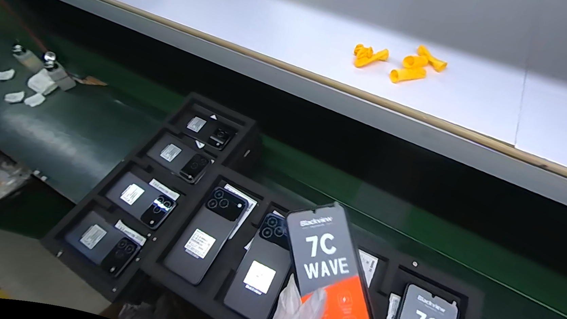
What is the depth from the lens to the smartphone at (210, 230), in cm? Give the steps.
Edges: (232, 192), (177, 275)
Actual span across the line of sight ≈ 17.4 cm
Apparent span = √((232 - 177)² + (275 - 192)²) = 100 px
Focal length ≈ 270 px
Distance = focal length × actual span / apparent span = 270 × 17.4 / 100 = 47.0 cm
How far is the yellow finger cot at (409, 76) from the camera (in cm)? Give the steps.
Edges: (389, 76), (426, 73)
Actual span across the line of sight ≈ 6.1 cm
Apparent span = √((426 - 389)² + (76 - 73)²) = 37 px
Distance = focal length × actual span / apparent span = 270 × 6.1 / 37 = 44.5 cm
